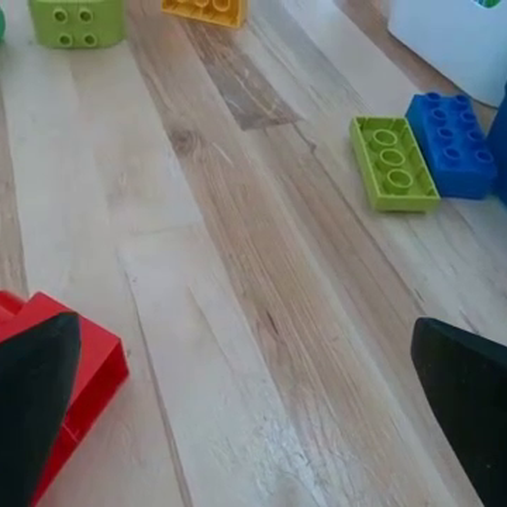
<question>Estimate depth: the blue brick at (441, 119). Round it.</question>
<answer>Around 25 cm.</answer>
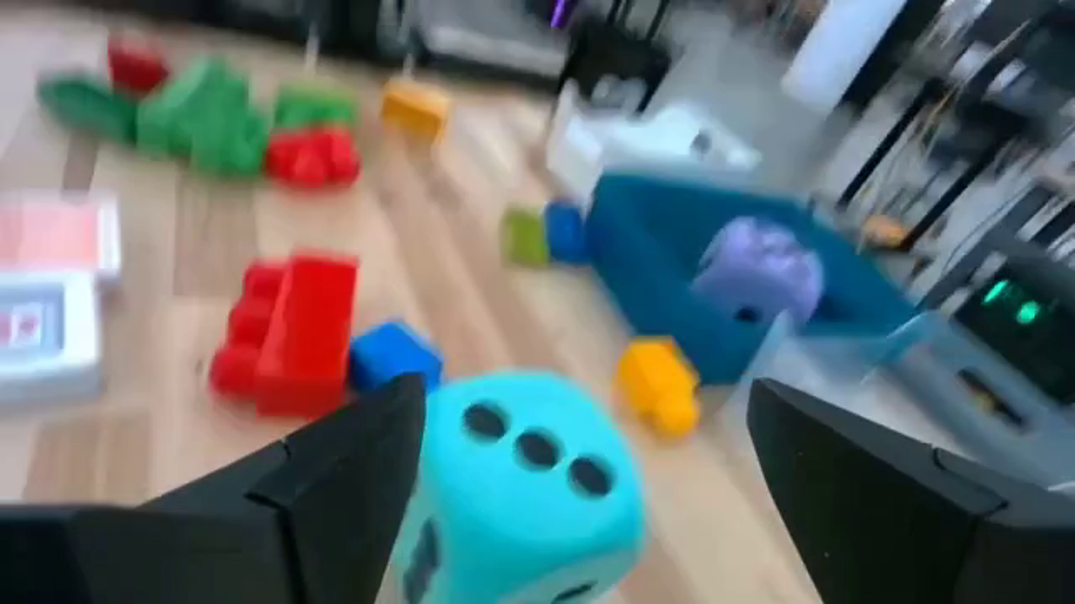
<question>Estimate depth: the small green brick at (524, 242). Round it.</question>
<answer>Around 43 cm.</answer>
